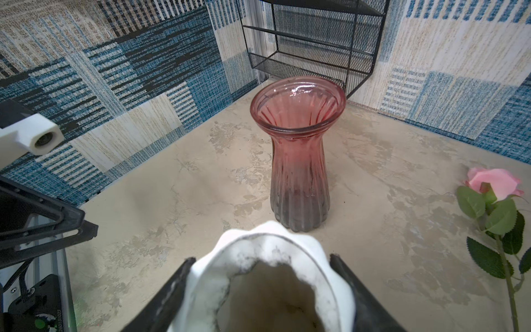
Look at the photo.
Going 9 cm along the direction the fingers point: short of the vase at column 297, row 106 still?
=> Yes.
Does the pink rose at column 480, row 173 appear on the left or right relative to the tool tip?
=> For the pink rose at column 480, row 173, it's right.
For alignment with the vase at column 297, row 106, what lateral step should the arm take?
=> Should be 4.5 cm right.
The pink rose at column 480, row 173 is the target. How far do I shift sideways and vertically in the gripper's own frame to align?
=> Move 35.4 cm right and 6.1 cm down.
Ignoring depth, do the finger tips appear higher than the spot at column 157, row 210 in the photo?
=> No.
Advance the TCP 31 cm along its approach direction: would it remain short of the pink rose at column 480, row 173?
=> No.
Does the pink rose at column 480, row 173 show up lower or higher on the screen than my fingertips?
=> In the photo, the pink rose at column 480, row 173 appears higher than the fingertips.
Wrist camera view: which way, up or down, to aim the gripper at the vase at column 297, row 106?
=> Up, in its own frame.
